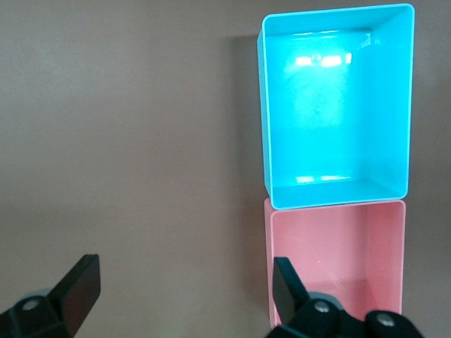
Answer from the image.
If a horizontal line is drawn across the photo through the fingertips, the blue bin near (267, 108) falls above it.
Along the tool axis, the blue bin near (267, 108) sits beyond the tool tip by 333 mm.
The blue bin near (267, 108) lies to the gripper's right.
